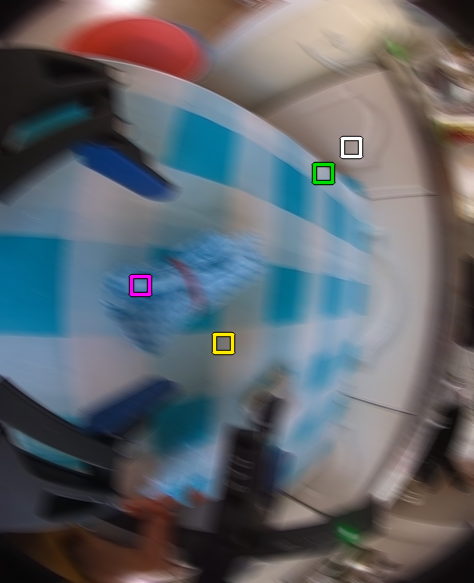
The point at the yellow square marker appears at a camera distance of 0.177 m.
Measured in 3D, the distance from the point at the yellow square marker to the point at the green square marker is 0.252 m.
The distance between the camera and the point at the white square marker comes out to 0.380 m.
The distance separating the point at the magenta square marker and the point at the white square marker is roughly 0.521 m.
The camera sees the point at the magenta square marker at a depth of 0.099 m.
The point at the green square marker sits 0.259 m from the camera.
